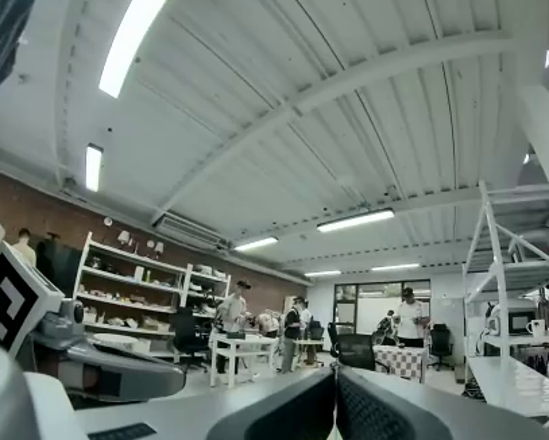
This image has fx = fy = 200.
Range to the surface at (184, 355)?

343.3 centimeters

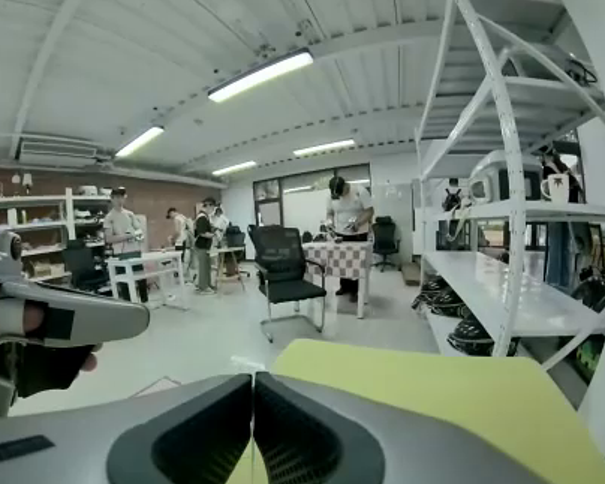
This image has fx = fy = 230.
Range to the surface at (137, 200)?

405.9 centimeters

